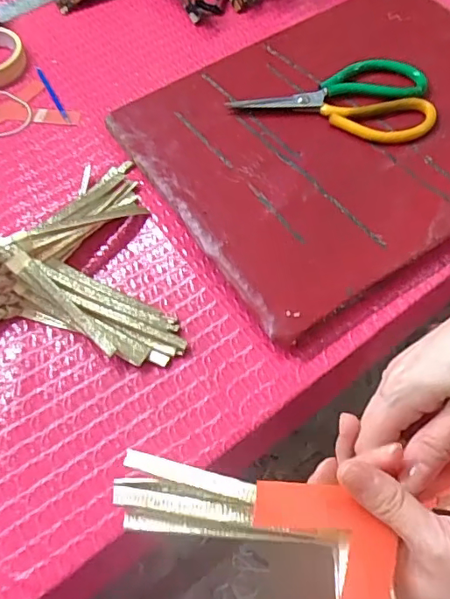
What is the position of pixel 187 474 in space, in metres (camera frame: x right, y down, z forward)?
(-0.019, 0.087, 0.262)

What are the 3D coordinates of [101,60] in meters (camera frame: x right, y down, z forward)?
(-0.144, -0.277, 0.619)

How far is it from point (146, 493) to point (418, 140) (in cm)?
41.2

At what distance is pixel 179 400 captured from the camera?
40.5cm

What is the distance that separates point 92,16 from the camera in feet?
2.22

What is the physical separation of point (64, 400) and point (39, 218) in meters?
0.19

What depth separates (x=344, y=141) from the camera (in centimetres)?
50.7

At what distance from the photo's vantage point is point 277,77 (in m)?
0.55

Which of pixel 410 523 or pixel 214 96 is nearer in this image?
pixel 410 523

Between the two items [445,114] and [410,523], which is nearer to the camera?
[410,523]

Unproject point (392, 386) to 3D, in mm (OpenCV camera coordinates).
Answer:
(83, 43, 265)

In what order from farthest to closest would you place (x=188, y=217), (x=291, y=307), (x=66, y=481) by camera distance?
(x=188, y=217) → (x=291, y=307) → (x=66, y=481)

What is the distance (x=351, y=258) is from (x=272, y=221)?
0.244 feet

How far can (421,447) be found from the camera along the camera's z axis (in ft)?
0.83

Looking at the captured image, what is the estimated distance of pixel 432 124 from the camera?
508mm

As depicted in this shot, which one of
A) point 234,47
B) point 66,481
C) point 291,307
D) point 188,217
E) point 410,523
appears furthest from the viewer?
point 234,47

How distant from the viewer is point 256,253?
1.459 feet

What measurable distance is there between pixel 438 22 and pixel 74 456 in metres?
0.59

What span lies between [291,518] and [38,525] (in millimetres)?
210

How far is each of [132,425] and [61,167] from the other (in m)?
0.28

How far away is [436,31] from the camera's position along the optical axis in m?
0.59

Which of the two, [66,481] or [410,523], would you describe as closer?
[410,523]

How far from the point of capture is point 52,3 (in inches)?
26.94
